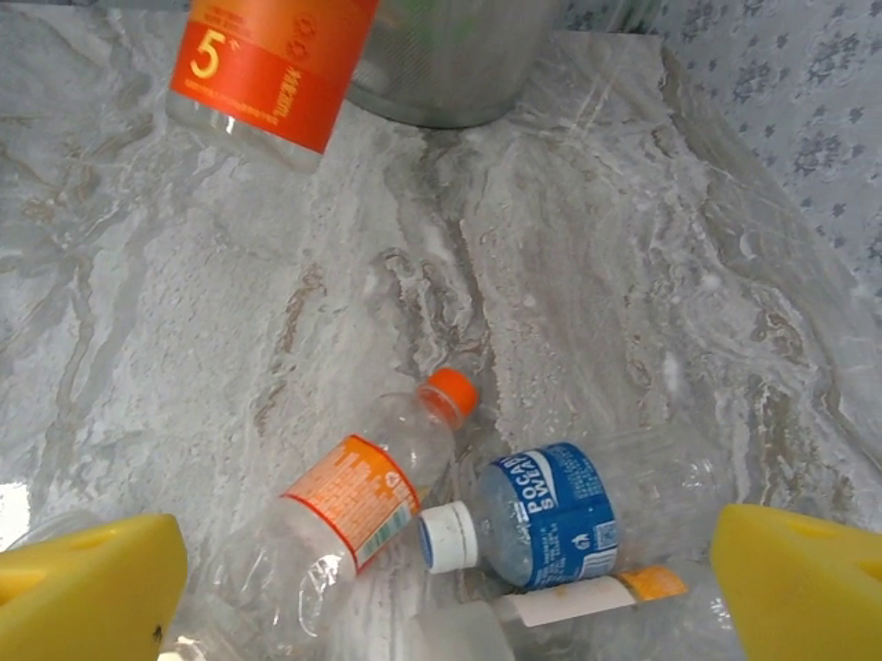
(1) To line the white cap located at 448,537 up horizontally with the orange-capped bottle located at 265,68 in the image, which way should it slide, right or left?
[A] left
[B] right
Solution: [A]
(2) Starting your eye at the orange-capped bottle located at 265,68 in the image and moving it to the white cap located at 448,537, does your gaze move right or left?
[A] right
[B] left
Solution: [A]
(3) Suppose the image is a map with north at the bottom. Is the orange-capped bottle located at 265,68 north of the white cap located at 448,537?
[A] no
[B] yes
Solution: [A]
